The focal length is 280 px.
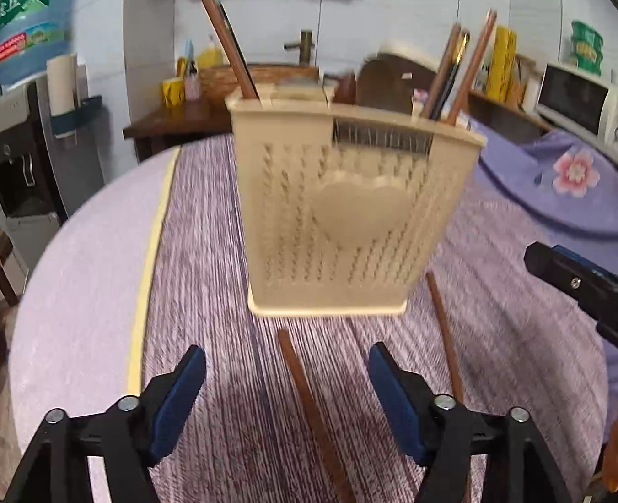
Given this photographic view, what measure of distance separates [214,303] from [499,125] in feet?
4.47

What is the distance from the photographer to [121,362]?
161 mm

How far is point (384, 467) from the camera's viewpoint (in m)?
0.13

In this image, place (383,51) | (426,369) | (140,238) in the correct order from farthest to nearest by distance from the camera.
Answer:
(383,51) → (140,238) → (426,369)

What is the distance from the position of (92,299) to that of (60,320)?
40 millimetres

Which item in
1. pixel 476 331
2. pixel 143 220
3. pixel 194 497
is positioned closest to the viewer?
pixel 194 497

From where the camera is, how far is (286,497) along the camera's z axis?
0.11 metres

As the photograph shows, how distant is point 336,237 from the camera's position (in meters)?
0.17

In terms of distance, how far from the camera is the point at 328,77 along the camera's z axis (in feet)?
2.36

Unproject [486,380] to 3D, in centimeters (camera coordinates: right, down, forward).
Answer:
(14.8, 10.1, 17.8)

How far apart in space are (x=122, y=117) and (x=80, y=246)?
0.69m

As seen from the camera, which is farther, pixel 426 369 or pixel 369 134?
pixel 426 369

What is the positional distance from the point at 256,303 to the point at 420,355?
0.441ft

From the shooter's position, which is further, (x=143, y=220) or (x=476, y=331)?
(x=143, y=220)

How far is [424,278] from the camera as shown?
262mm

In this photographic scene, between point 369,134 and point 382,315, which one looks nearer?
point 369,134

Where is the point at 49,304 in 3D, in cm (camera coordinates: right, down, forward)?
(-25.3, 4.6, 18.3)

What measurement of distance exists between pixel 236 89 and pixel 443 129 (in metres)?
0.72

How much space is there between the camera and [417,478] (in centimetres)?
12.2

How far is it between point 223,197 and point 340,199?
0.24 metres

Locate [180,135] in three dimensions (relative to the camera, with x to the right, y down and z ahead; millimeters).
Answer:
(-383, -361, 739)

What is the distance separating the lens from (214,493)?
0.11m

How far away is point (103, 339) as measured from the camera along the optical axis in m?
0.17
